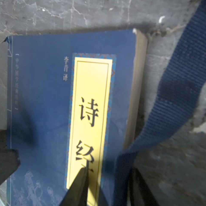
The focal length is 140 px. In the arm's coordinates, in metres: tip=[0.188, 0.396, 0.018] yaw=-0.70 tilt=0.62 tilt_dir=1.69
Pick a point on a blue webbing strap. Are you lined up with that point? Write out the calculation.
Blue webbing strap: pixel (191, 64)
Where the gripper would land if it went straight down: (108, 174)
Gap right in the image ≈ 0.046 m
Gap up in the image ≈ 0.065 m
Image right, in the arm's axes = (cos(yaw), sin(yaw)) = (cos(-0.70), sin(-0.70)) = (0.765, -0.644)
Image up, in the arm's axes = (-sin(yaw), cos(yaw)) = (0.644, 0.765)
Move = gap right * image right + gap up * image up = 0.046 * (0.765, -0.644) + 0.065 * (0.644, 0.765) = (0.077, 0.020) m
Target = tip + move = (0.188, 0.396) + (0.077, 0.020) = (0.265, 0.416) m
Length of the move = sqrt(0.077^2 + 0.020^2) = 0.080 m
Lined up (within 0.02 m)? 0.080 >= 0.02, so no
